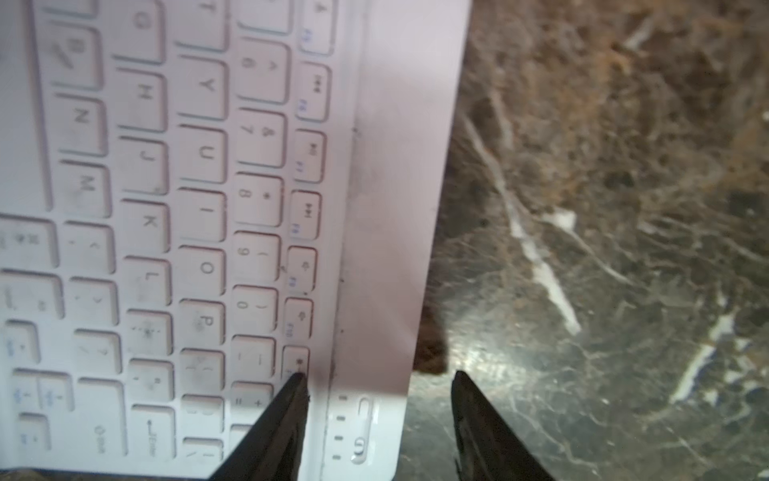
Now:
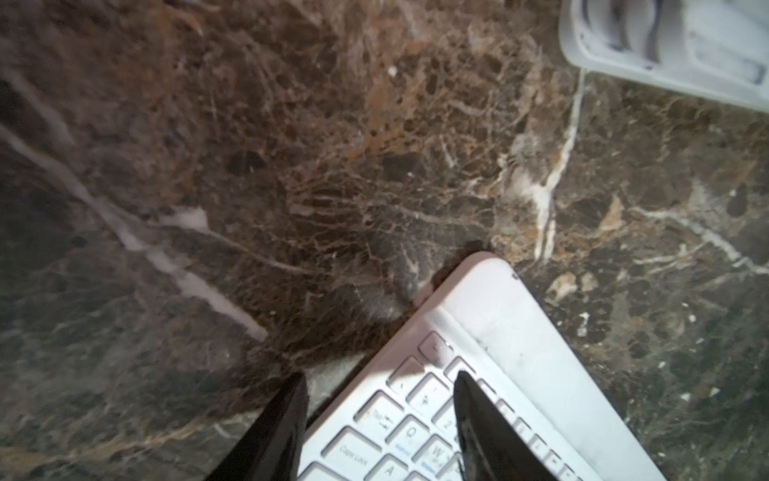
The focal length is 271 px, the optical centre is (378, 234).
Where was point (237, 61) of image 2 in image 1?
[645, 96]
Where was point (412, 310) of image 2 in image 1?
[705, 341]
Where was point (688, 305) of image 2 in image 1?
out of view
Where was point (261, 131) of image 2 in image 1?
[641, 155]
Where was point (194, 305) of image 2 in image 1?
[537, 290]
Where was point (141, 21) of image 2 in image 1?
[590, 61]
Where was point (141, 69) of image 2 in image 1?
[575, 97]
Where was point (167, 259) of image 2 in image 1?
[534, 248]
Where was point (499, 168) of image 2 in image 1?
out of view
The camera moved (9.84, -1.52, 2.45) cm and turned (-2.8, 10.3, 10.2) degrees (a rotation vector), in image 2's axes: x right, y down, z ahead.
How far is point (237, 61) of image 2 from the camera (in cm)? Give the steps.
Same point in image 1: (645, 96)
Lens distortion: small, but non-square pixels can throw off triangulation
Estimated depth: about 7.3 cm
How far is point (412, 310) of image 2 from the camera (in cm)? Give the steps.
Same point in image 1: (705, 341)
Lens distortion: small
Without the rotation = (705, 341) rotated by (2.8, -10.3, -10.2) degrees = (613, 265)
Parallax in x = 613 - 412 = 201 px
Pixels from centre = 613 - 378 = 235 px
Depth = (focal length * move right - pixels from centre * move ahead) / parallax = (271 * 9.84 - 235 * 2.45) / 201 = (2666.64 - 575.75) / 201 = 2090.89 / 201 = 10.4 cm
